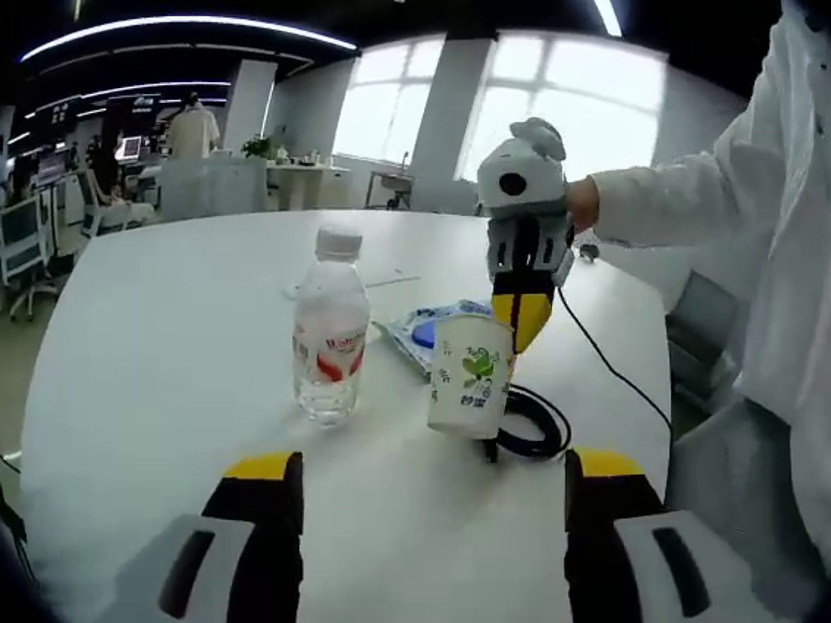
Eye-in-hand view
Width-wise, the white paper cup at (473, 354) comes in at 2 inches.
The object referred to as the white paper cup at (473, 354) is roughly 3 inches long.
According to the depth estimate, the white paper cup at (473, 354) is 8 inches from the camera.
